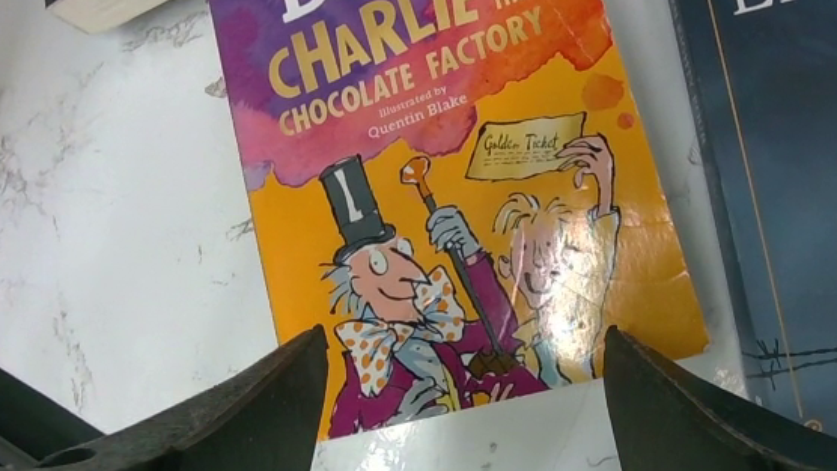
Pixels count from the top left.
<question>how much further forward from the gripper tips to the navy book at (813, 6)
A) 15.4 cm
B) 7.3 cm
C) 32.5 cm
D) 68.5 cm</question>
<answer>B)</answer>
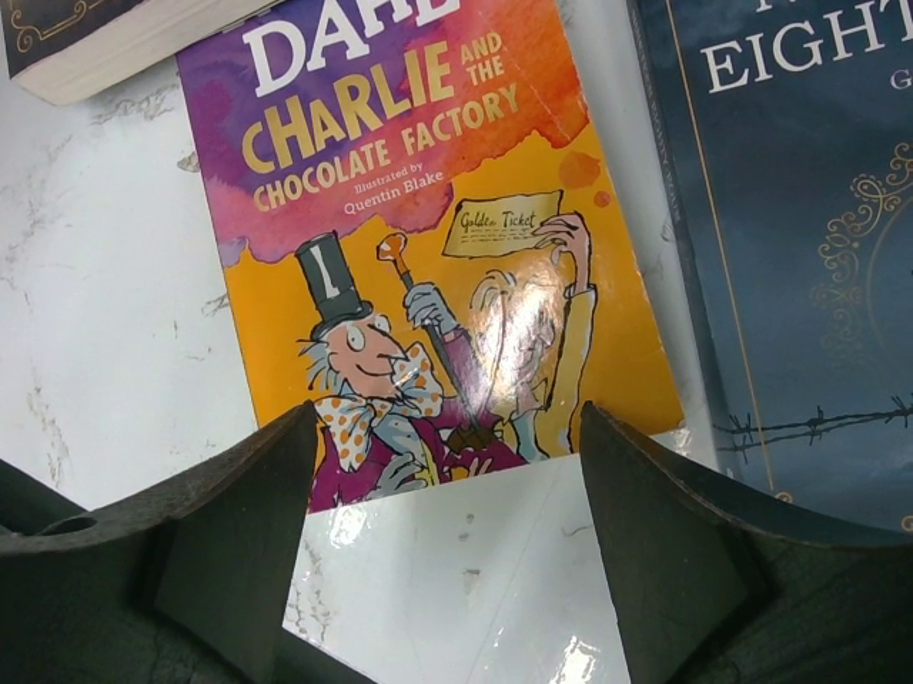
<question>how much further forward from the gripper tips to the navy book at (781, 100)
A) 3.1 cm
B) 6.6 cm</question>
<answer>B)</answer>
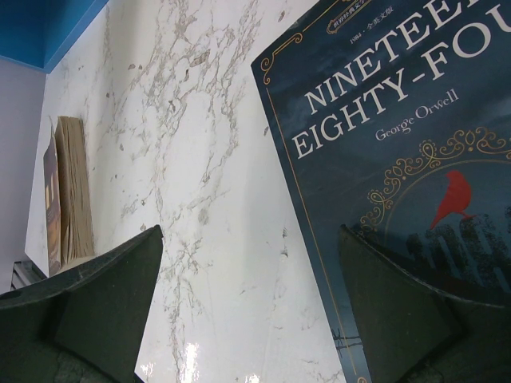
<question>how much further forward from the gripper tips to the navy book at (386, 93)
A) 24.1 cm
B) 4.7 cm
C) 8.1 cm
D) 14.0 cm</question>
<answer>B)</answer>
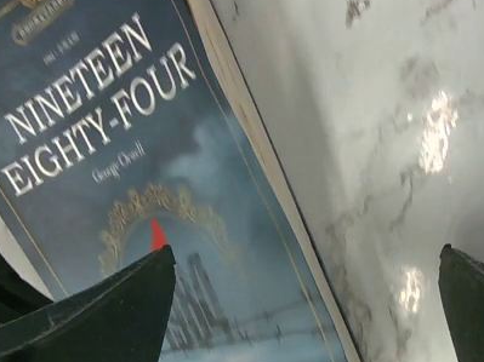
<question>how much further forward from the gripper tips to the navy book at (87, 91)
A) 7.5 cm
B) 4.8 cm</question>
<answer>A)</answer>
